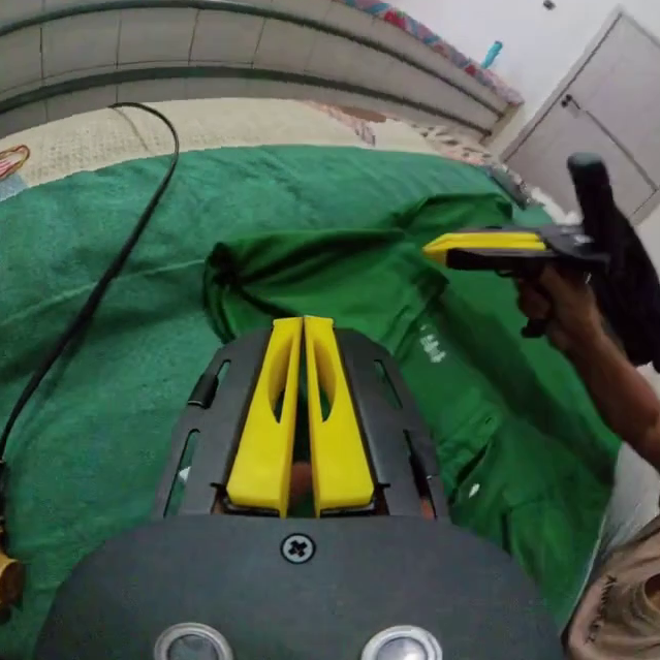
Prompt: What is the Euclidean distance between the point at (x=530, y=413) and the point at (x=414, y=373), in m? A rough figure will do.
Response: 0.22 m

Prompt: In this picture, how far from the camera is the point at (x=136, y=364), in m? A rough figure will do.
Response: 0.20 m

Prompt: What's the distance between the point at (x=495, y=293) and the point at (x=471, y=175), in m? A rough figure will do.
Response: 0.47 m

